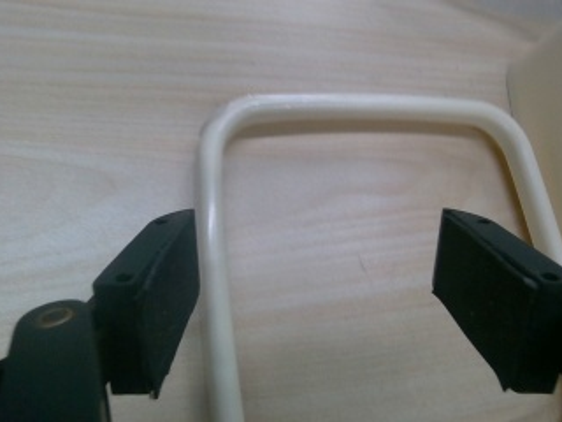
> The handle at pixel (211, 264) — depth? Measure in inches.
Its depth is about 5.5 in.
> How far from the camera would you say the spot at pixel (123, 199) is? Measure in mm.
It's roughly 144 mm from the lens.
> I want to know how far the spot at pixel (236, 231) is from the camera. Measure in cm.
I'd estimate 15.1 cm.
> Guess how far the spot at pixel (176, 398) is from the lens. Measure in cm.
13.0 cm, roughly.
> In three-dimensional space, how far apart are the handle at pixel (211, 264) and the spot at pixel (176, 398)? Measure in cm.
That's roughly 4.7 cm.
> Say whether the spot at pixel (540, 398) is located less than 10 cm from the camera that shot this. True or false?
False.
